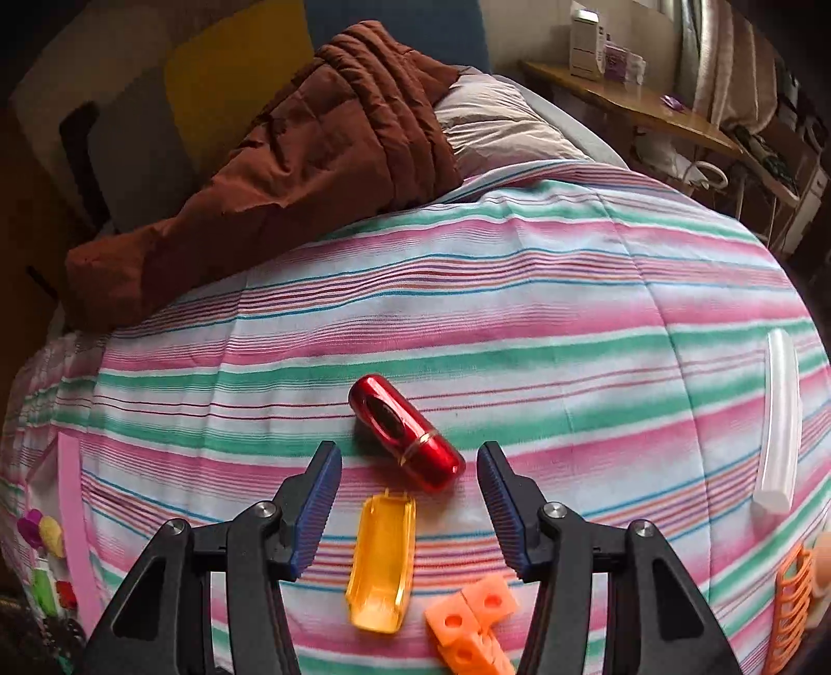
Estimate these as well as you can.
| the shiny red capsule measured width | 2.4 cm |
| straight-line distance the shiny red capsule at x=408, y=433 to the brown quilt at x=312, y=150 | 25.7 cm |
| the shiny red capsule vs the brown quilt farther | the brown quilt |
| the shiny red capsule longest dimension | 7.1 cm |
